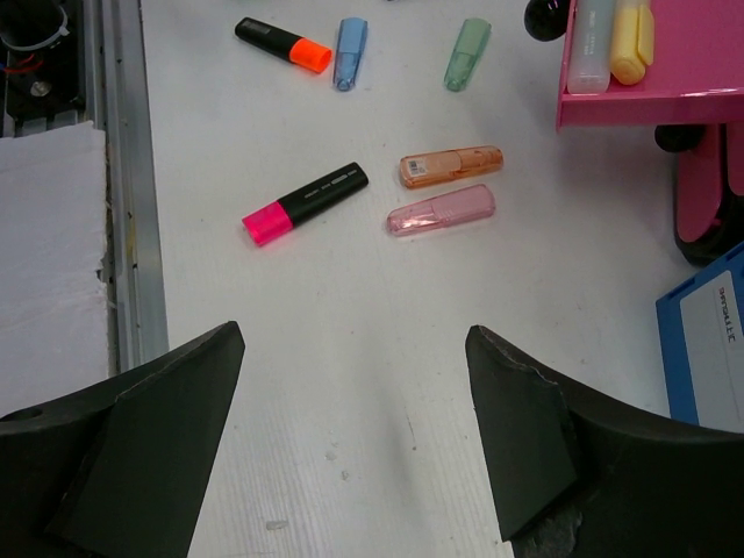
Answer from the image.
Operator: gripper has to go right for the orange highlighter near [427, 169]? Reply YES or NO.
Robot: YES.
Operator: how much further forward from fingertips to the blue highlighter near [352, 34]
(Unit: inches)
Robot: 14.8 in.
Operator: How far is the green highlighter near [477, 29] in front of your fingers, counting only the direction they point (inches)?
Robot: 14.7 in.
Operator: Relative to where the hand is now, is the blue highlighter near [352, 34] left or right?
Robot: Left.
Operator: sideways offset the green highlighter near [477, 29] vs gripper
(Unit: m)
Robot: 0.102 m right.
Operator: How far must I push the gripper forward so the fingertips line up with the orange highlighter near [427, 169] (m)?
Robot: 0.223 m.
